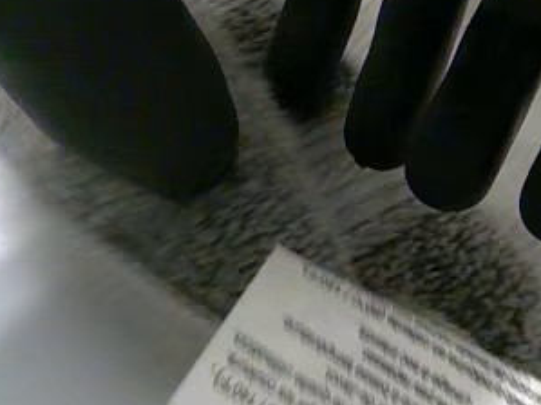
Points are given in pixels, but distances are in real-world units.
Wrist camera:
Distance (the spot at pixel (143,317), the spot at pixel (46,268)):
2.1 centimetres
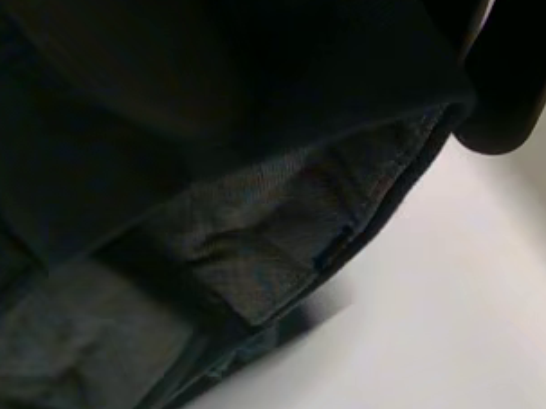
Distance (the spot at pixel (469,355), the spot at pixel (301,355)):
14.5 centimetres
